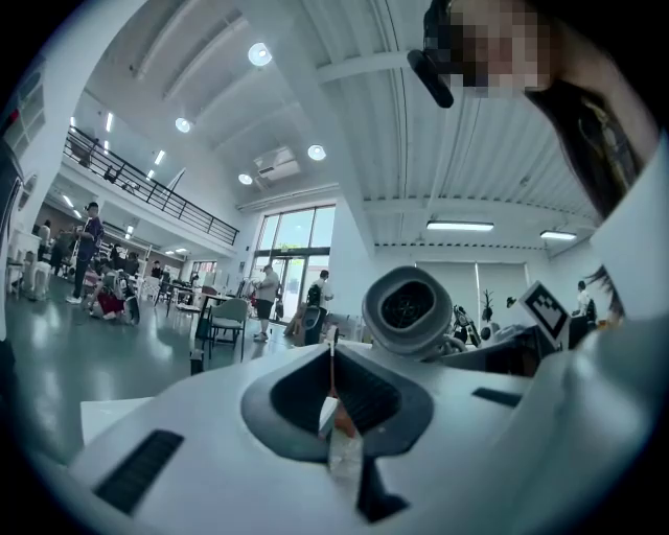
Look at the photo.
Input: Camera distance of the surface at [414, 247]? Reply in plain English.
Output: Estimated at 3.64 m.
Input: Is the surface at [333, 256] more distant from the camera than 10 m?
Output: No.
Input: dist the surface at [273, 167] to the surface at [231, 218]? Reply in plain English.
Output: Straight line: 3.16 m.
